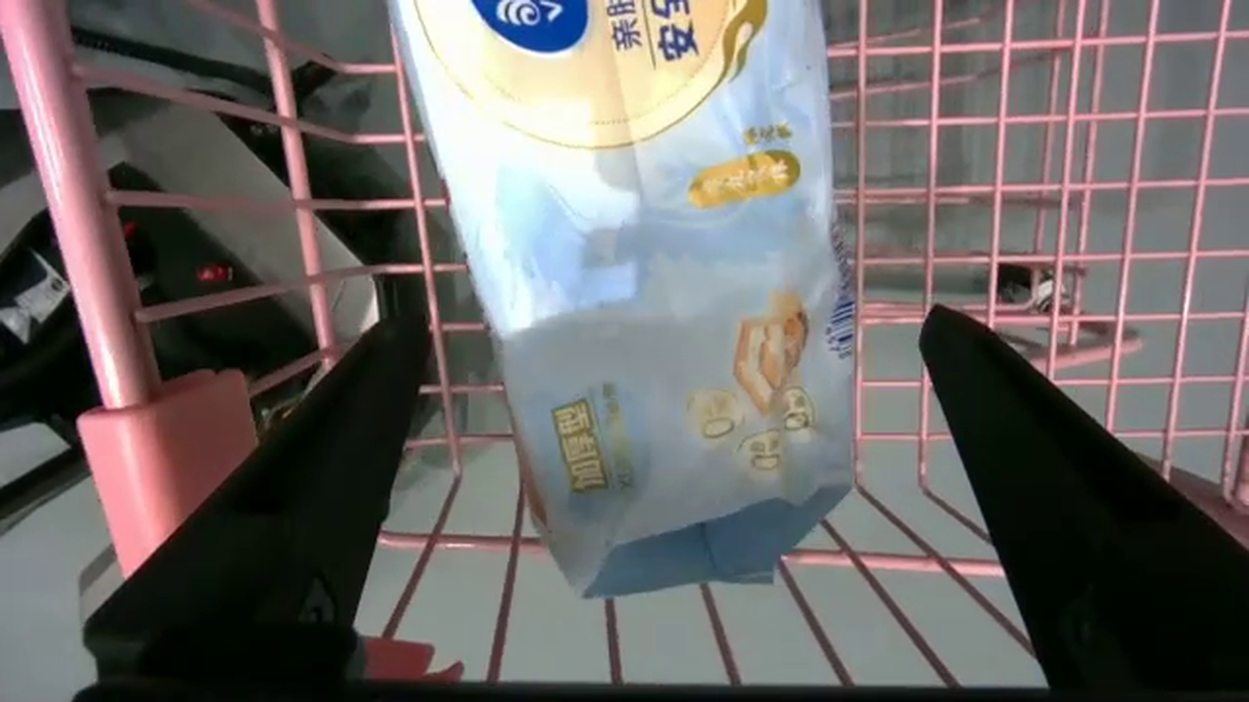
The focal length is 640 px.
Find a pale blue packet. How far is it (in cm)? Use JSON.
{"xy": [644, 390], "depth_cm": 12.5}
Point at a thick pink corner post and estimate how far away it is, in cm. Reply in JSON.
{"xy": [120, 334], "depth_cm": 12.3}
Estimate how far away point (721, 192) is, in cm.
12.1
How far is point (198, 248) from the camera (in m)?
0.634
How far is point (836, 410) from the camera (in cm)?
13.3
